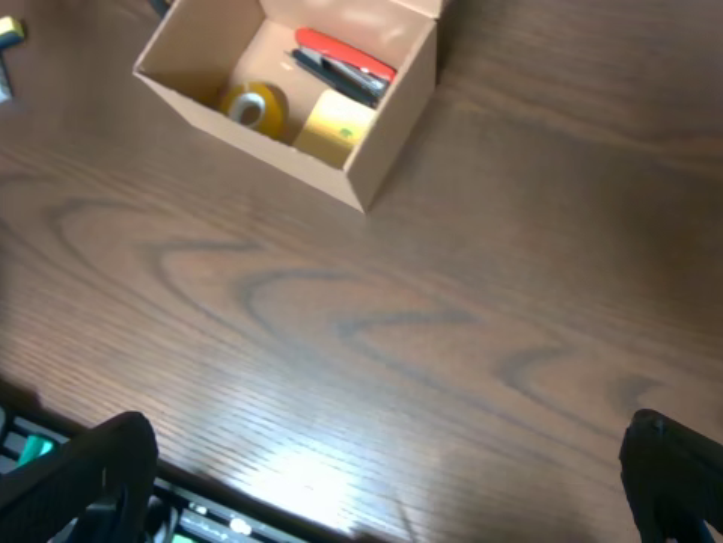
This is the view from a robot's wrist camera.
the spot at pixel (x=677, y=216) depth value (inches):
15.7
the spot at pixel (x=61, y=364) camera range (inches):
17.8
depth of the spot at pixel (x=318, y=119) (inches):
17.5
